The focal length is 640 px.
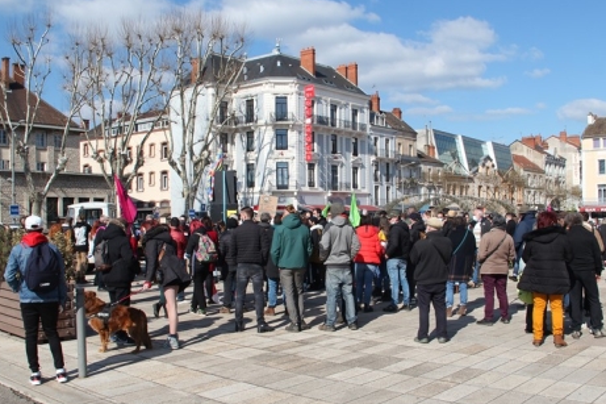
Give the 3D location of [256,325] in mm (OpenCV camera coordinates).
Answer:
(-730, 1964, 10104)

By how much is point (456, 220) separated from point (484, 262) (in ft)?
3.87

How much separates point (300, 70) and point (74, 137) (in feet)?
67.2

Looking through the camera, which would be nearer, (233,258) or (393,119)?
(233,258)

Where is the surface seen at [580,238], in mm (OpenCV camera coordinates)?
(3830, 508, 8713)

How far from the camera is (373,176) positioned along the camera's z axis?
6401 cm

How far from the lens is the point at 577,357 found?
762cm

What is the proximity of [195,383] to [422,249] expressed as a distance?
3.64 metres

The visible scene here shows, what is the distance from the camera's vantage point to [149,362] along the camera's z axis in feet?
25.6

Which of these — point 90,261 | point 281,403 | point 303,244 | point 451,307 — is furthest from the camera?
point 90,261

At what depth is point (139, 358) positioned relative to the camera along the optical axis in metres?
8.02

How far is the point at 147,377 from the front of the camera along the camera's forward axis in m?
7.10

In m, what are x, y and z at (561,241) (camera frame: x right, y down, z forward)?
(3.35, 0.51, 8.17)

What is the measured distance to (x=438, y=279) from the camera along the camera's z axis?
8602 mm

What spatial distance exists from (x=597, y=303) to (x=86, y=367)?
667cm

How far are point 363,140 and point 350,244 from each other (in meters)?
53.4

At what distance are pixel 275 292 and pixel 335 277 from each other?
88.5 inches

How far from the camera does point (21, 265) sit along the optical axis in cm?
679

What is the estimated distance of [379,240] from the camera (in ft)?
38.2

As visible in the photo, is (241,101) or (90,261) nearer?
(90,261)

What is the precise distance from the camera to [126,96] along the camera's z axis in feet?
106

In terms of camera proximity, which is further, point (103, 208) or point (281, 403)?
point (103, 208)

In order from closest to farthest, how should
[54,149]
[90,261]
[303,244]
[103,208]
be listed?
1. [303,244]
2. [90,261]
3. [103,208]
4. [54,149]
